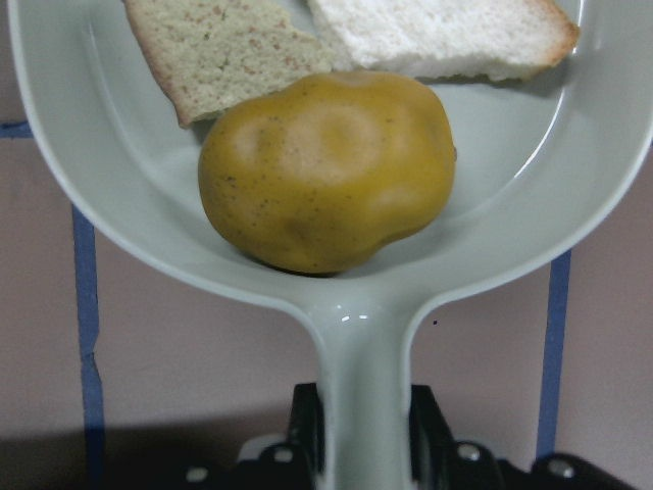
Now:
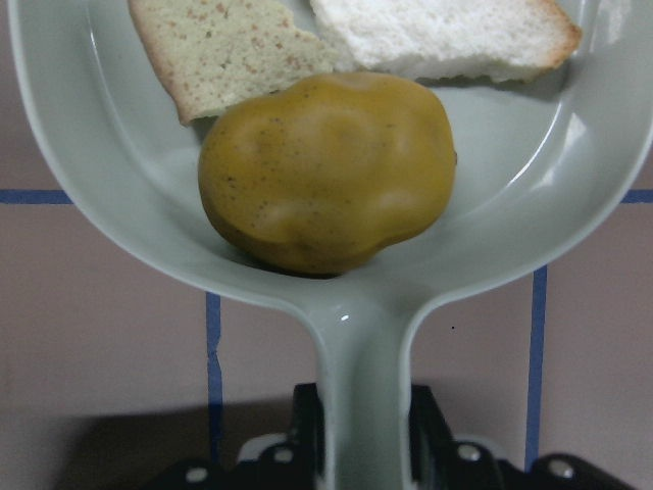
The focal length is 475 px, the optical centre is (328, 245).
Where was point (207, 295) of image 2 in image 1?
[78, 272]
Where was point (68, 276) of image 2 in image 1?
out of view
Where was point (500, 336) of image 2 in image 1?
[503, 334]
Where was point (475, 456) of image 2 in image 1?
on the gripper
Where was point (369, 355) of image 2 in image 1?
moved
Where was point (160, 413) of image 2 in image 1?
[17, 439]
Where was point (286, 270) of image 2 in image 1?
moved
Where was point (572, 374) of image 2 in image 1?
[602, 387]
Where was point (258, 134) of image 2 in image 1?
moved
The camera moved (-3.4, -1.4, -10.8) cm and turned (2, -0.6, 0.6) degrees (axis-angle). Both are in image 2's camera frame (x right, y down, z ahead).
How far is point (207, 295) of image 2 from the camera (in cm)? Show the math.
In image 1: (78, 272)
Lens distortion: small
With the camera's turn undone = (78, 272) rotated by (-2, 0.6, -0.6) degrees = (84, 291)
Disparity in x = 84 − 207 = -123 px
Pixels from centre = 84 − 328 = -244 px
Depth = (focal length × move right − pixels from centre × move ahead) / disparity = (475 × (-3.4) − (-244) × (-10.8)) / (-123) = (-1615 − 2635.2) / (-123) = -4250.2 / (-123) = 34.6 cm
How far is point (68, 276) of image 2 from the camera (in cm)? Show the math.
In image 1: out of view, so can't triangulate
Estimated depth ≈ 34.0 cm
